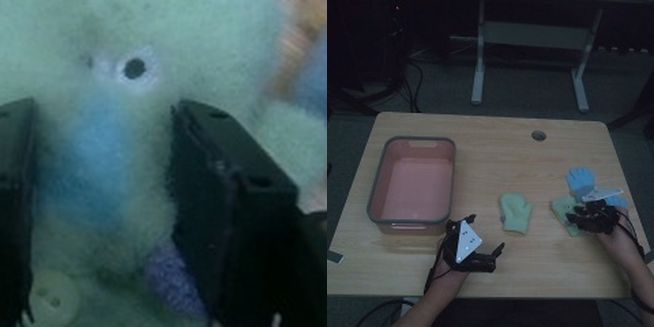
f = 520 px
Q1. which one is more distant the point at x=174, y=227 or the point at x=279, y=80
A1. the point at x=279, y=80

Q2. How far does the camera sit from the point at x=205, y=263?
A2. 0.078 metres

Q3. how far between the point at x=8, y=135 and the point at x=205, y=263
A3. 0.034 metres

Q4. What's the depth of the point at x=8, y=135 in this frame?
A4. 0.076 metres

